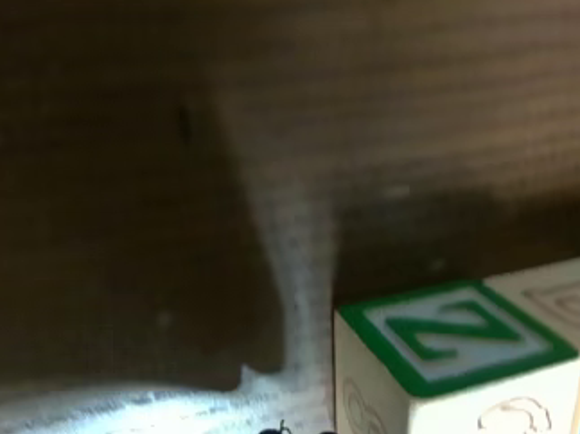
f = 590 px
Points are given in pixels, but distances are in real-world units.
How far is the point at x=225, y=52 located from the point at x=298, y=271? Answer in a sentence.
The distance of the point at x=225, y=52 from the point at x=298, y=271 is about 3.7 centimeters.
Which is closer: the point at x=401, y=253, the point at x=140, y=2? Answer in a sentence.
Between the point at x=401, y=253 and the point at x=140, y=2, the lens is nearest to the point at x=140, y=2.
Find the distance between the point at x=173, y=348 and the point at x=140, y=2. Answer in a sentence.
The segment joining the point at x=173, y=348 and the point at x=140, y=2 has a length of 5.3 centimeters.
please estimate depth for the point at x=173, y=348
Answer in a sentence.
The z-distance from the camera to the point at x=173, y=348 is 9.6 centimeters.
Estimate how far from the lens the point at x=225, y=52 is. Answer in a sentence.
Relative to the camera, the point at x=225, y=52 sits at a depth of 8.5 centimeters.
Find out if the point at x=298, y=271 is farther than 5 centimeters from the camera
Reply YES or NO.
YES
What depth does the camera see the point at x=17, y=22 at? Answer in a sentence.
In this image, the depth of the point at x=17, y=22 is roughly 7.6 centimeters.
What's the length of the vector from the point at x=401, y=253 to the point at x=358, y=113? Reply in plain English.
Straight-line distance, the point at x=401, y=253 to the point at x=358, y=113: 2.7 centimeters.
